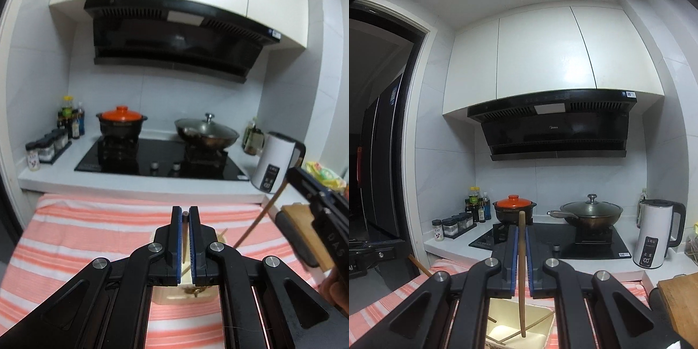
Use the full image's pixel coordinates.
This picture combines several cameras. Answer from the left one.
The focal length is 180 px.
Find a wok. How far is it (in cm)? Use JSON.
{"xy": [206, 135], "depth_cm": 73.6}
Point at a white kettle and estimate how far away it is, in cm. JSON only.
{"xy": [275, 164], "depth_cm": 65.3}
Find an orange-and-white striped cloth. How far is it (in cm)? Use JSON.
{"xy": [84, 235], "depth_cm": 43.0}
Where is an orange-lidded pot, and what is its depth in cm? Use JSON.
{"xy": [121, 122], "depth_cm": 71.3}
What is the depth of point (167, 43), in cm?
74.4
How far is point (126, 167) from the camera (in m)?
0.716
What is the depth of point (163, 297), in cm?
28.5
